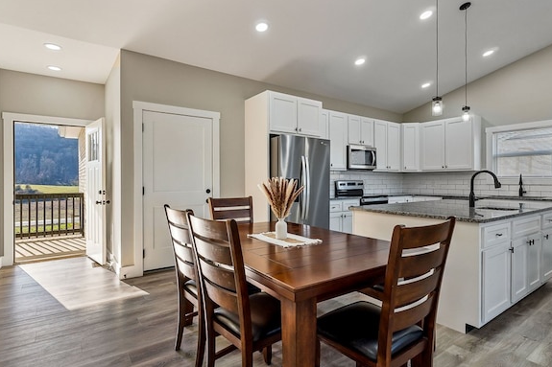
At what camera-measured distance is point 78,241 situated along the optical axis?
5759mm

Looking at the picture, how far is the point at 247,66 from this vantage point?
4170mm

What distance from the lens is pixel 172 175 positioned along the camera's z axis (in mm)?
3900

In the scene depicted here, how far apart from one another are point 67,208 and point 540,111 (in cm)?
878

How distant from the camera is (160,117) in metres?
3.79

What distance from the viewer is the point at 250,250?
5.54 feet

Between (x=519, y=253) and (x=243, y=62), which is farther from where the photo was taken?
(x=243, y=62)

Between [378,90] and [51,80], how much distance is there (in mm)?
5092

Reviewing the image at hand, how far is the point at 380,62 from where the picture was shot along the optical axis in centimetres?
457

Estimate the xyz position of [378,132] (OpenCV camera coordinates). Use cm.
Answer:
(191, -94, 566)

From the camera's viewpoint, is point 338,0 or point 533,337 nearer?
point 533,337

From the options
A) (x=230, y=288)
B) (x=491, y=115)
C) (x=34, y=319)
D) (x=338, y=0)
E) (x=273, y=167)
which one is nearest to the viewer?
(x=230, y=288)

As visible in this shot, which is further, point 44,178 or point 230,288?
point 44,178

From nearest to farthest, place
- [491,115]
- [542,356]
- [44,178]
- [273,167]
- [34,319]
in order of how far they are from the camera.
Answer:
[542,356] < [34,319] < [273,167] < [491,115] < [44,178]

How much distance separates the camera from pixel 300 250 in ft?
5.54

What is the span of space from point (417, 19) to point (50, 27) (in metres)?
4.02

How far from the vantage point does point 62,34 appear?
10.3 ft

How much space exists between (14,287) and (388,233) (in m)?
3.83

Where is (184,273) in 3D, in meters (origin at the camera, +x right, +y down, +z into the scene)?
(-0.54, 0.54, 1.85)

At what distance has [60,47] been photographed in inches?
135

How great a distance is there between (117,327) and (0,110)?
11.4 ft

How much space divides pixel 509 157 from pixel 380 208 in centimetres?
390

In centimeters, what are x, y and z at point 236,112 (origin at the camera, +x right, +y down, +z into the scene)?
(-56, -102, 439)
